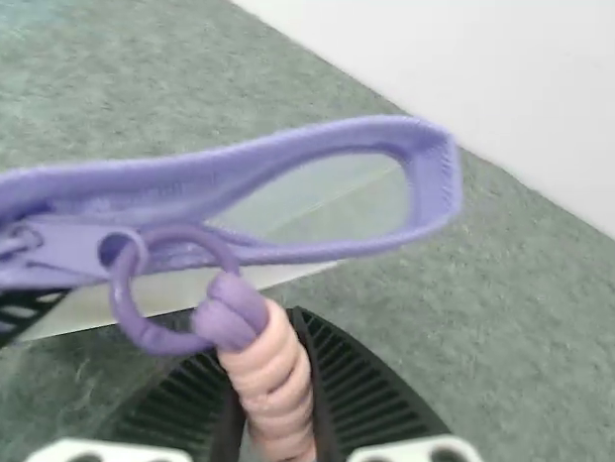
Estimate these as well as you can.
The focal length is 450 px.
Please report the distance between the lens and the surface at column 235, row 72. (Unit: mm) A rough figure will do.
401 mm
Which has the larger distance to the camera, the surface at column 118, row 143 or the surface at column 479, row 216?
the surface at column 479, row 216
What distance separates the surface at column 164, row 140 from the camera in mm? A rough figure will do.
344 mm
